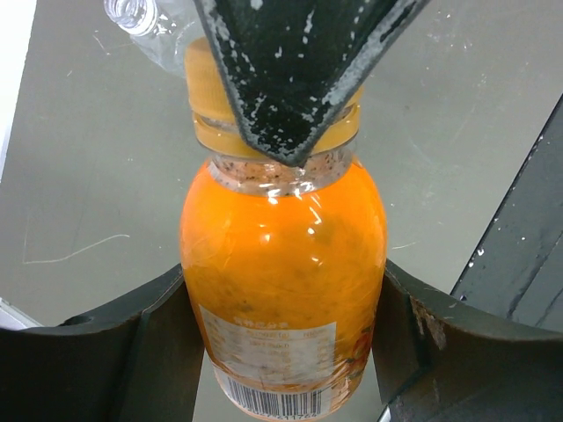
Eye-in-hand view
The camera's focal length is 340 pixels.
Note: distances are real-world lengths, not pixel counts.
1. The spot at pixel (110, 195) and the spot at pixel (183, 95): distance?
roughly 19.3 centimetres
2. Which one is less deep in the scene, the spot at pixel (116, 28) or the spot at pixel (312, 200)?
the spot at pixel (312, 200)
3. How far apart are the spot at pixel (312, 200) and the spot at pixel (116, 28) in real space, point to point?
roughly 53.8 centimetres
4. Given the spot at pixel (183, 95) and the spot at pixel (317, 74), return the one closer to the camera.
the spot at pixel (317, 74)
